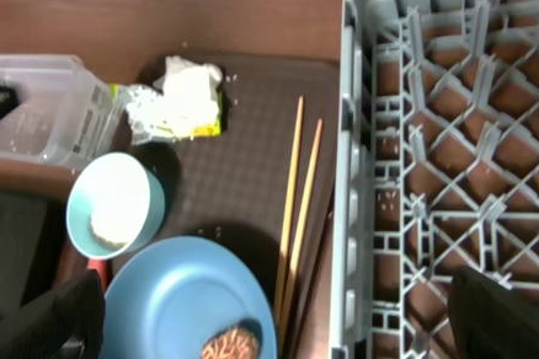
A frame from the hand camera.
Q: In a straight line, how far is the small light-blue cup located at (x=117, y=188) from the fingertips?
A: Around 0.436 m, I'd say.
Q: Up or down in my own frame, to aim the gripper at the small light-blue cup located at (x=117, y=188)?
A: It's down in the gripper's frame.
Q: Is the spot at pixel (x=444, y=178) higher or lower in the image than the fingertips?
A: In the image, the spot at pixel (x=444, y=178) appears higher than the fingertips.
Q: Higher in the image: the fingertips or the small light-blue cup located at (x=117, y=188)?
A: The small light-blue cup located at (x=117, y=188) is higher in the image.
